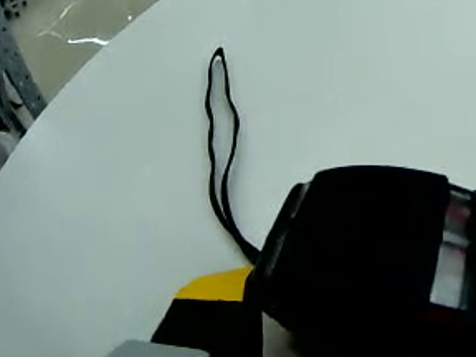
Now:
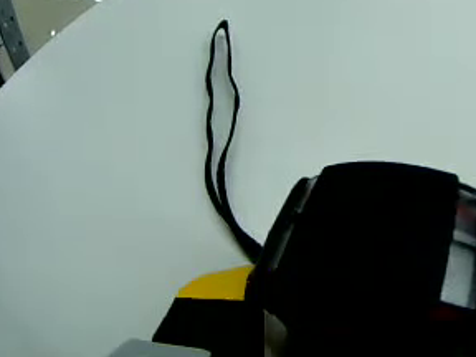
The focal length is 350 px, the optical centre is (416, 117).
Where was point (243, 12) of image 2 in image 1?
[240, 34]
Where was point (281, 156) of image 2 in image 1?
[283, 166]
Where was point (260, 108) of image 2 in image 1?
[260, 124]
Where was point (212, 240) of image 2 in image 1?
[217, 252]
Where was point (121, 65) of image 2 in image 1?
[128, 103]
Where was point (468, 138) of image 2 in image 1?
[468, 123]
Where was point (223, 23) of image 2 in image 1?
[219, 50]
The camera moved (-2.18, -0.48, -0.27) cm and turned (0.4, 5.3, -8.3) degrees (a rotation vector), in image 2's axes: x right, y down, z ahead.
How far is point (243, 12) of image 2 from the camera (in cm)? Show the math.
In image 1: (240, 34)
Lens distortion: too large to triangulate
Depth by eye ~ 24.9 cm
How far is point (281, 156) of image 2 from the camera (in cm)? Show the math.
In image 1: (283, 166)
Lens distortion: too large to triangulate
Depth by eye ~ 17.3 cm
